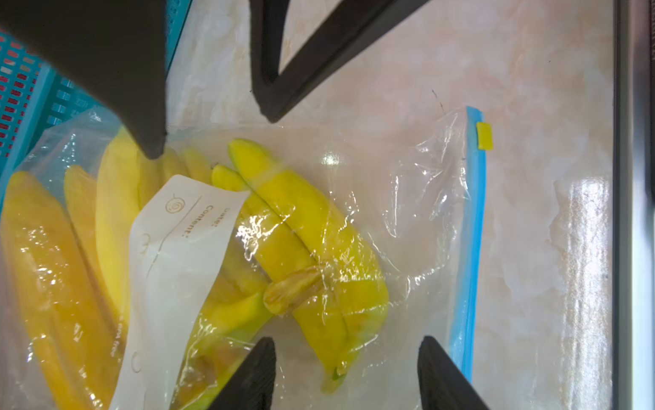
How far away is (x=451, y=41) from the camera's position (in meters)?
0.202

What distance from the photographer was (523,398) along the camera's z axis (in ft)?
0.524

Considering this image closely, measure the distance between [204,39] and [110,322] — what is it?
281 millimetres

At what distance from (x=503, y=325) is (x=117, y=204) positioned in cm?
24.1

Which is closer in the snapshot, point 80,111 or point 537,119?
point 537,119

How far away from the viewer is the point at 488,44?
191 mm

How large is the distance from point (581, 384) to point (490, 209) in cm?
9.8

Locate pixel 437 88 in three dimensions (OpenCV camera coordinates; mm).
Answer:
(83, -82, 202)

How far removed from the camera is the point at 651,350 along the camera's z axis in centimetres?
13.9

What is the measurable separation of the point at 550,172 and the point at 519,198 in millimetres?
23

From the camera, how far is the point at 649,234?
0.143 metres

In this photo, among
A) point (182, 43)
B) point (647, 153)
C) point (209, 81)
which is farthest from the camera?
point (182, 43)

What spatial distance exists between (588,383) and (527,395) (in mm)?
31

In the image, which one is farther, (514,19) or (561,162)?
(514,19)

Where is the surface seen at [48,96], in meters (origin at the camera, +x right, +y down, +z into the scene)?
(-0.219, -0.081, 0.239)

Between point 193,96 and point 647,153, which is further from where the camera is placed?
point 193,96

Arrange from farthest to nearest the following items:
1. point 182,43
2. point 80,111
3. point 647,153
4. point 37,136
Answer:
point 182,43
point 80,111
point 37,136
point 647,153

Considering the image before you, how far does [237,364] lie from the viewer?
0.157 m

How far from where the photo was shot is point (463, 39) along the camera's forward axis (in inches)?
7.82

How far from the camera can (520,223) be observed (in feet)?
0.557

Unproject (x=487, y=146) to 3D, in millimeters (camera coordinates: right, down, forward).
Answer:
(106, -37, 179)

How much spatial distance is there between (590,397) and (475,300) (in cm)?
6.9

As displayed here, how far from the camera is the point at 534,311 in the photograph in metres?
0.162
